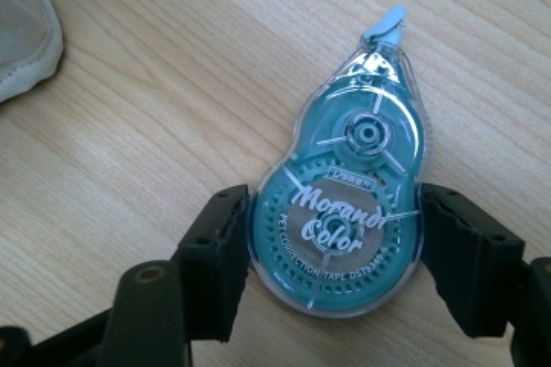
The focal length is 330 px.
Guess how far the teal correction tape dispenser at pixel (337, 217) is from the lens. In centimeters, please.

8.1 centimeters

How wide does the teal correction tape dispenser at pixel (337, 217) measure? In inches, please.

1.4 inches

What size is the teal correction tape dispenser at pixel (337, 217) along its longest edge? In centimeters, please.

6.6 centimeters

